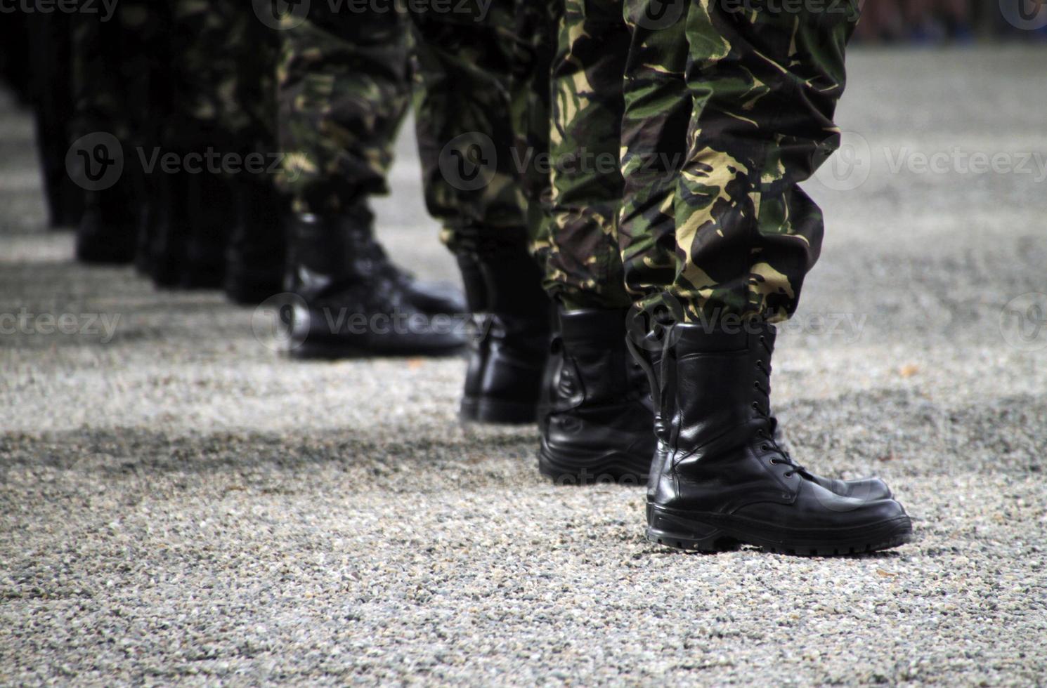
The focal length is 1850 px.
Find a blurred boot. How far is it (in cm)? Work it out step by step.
Location: (355, 296)
Opposite edges: (288, 235), (447, 354)
Apparent span = √((447 − 288)² + (354 − 235)²) = 199 px
True span ≈ 32.7 cm
Depth = focal length × true span / apparent span = 1850 × 32.7 / 199 = 304.0 cm
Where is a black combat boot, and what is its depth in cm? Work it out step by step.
Location: (740, 456)
Opposite edges: (644, 343), (826, 554)
Apparent span = √((826 − 644)² + (554 − 343)²) = 279 px
True span ≈ 30.0 cm
Depth = focal length × true span / apparent span = 1850 × 30.0 / 279 = 198.9 cm
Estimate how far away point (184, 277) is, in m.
3.83
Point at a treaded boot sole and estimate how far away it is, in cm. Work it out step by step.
Location: (769, 536)
Opposite edges: (647, 529), (911, 540)
Apparent span = √((911 − 647)² + (540 − 529)²) = 264 px
True span ≈ 28.4 cm
Depth = focal length × true span / apparent span = 1850 × 28.4 / 264 = 199.0 cm
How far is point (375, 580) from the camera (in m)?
1.93
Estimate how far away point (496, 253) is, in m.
2.57
